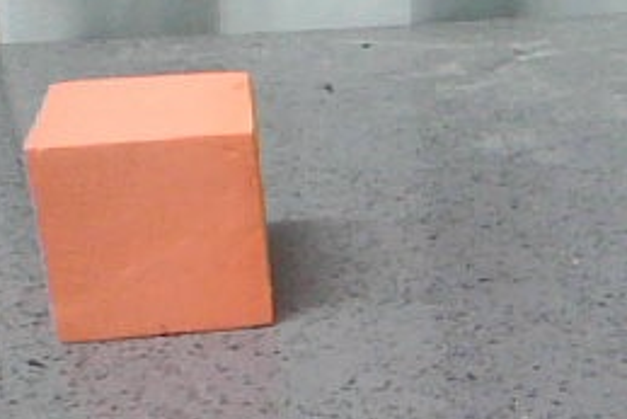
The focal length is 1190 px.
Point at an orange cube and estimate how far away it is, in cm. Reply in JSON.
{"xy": [141, 163], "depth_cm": 31.8}
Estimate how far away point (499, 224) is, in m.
0.40
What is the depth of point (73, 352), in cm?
33.6
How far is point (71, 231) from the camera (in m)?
0.32
